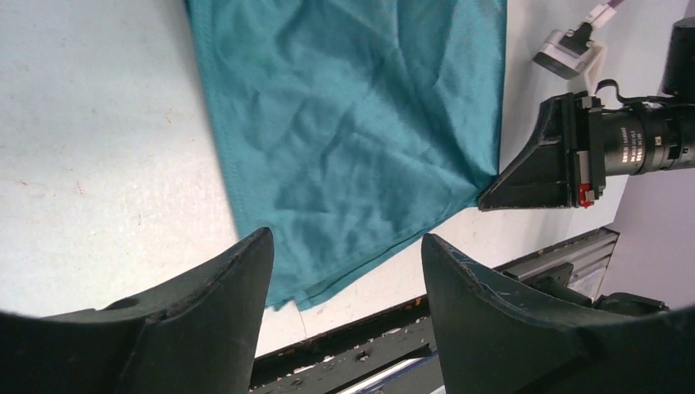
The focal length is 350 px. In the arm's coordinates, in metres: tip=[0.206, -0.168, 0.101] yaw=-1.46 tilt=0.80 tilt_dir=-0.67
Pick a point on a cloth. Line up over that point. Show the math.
Cloth: pixel (353, 84)
Spot straight below the gripper: (259, 186)
Gap right in the image ≈ 0.069 m
Gap up in the image ≈ 0.059 m
Image right, in the arm's axes = (cos(yaw), sin(yaw)) = (cos(-1.46), sin(-1.46)) = (0.111, -0.994)
Image up, in the arm's axes = (-sin(yaw), cos(yaw)) = (0.994, 0.111)
Move = gap right × image right + gap up × image up = 0.069 × (0.111, -0.994) + 0.059 × (0.994, 0.111) = (0.066, -0.062) m
New position = tip + move = (0.206, -0.168) + (0.066, -0.062) = (0.272, -0.230) m
Length of the move = √(0.066² + (-0.062)²) = 0.091 m
Lined up already (within 0.02 m)? 0.091 ≥ 0.02, so no
